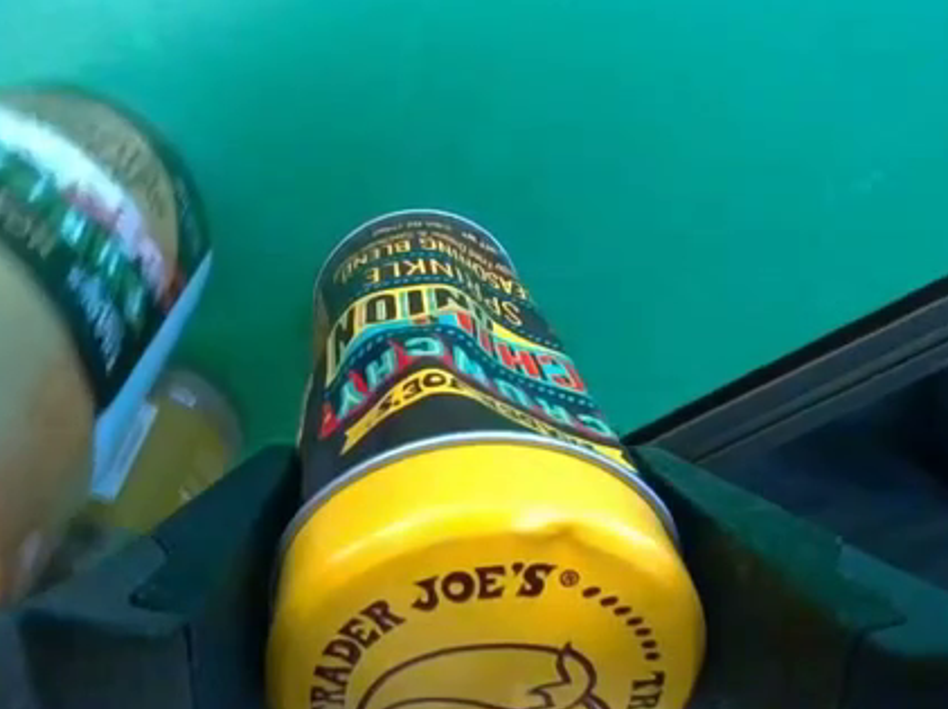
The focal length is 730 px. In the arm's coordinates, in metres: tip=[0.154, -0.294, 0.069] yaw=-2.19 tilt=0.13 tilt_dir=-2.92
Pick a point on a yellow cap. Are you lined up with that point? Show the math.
Yellow cap: at (485, 629)
Spot straight below the gripper: (441, 480)
Gap right in the image ≈ -0.003 m
Gap up in the image ≈ 0.010 m, after correcting for the viewing angle (in raw pixels, the point is below the landing spot)
Image right, in the arm's axes = (cos(yaw), sin(yaw)) = (cos(-2.19), sin(-2.19)) = (-0.580, -0.814)
Image up, in the arm's axes = (-sin(yaw), cos(yaw)) = (0.814, -0.580)
Move = gap right × image right + gap up × image up = -0.003 × (-0.580, -0.814) + 0.010 × (0.814, -0.580) = (0.010, -0.003) m
New position = tip + move = (0.154, -0.294) + (0.010, -0.003) = (0.164, -0.297) m
Distance to move = √(0.010² + (-0.003)²) = 0.010 m
Lined up (within 0.02 m)? 0.010 < 0.02, so yes
